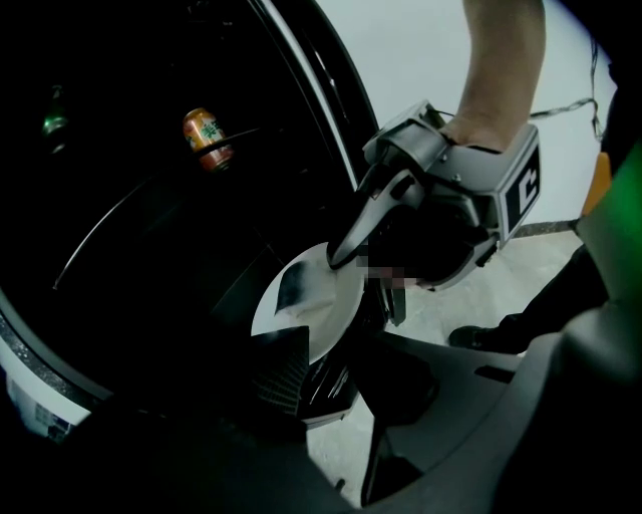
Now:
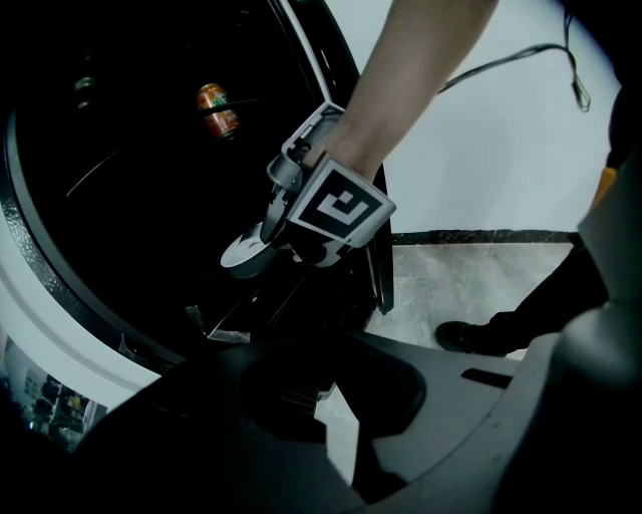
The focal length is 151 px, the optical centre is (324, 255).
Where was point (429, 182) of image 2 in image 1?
hidden
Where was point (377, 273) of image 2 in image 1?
[390, 291]
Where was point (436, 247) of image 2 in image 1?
hidden
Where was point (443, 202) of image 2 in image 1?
hidden
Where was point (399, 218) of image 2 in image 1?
hidden
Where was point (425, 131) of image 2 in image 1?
hidden
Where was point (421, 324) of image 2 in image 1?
[434, 332]
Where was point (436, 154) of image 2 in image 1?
hidden
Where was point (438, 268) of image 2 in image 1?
hidden
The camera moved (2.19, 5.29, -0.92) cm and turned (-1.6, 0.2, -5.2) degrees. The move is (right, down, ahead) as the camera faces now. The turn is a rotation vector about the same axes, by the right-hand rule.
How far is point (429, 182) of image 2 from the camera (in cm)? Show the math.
In image 1: hidden, so can't triangulate
Estimated depth ≈ 51.3 cm
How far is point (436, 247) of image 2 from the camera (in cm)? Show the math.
In image 1: hidden, so can't triangulate
Estimated depth ≈ 66.8 cm
